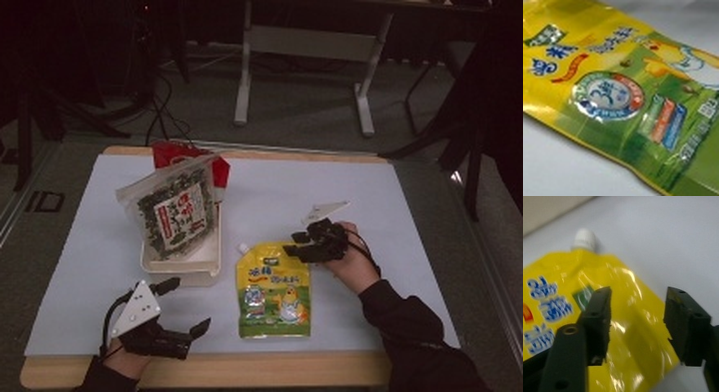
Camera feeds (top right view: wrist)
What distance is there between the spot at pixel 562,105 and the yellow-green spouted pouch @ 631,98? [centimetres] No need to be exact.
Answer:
Roughly 4 centimetres.
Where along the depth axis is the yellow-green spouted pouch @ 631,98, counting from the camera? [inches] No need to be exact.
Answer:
I'd estimate 9 inches.
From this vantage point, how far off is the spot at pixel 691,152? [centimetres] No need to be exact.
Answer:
Estimated at 22 centimetres.
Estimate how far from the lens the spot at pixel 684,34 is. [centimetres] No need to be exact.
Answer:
Depth: 36 centimetres.
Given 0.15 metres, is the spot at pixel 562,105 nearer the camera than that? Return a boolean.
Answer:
false
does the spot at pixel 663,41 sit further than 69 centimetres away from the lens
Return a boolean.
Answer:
false
